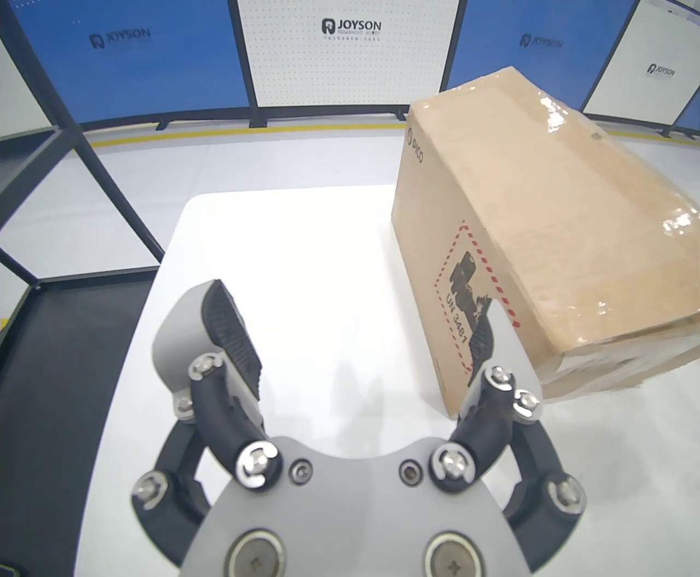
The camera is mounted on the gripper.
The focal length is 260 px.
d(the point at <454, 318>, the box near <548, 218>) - 10.2 centimetres.
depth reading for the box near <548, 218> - 17.0 centimetres.
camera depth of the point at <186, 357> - 8.2 centimetres.
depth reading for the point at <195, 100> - 182.4 centimetres.
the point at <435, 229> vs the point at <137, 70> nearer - The point at <435, 229>.
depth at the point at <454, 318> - 22.8 centimetres.
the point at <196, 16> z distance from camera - 145.7 centimetres.
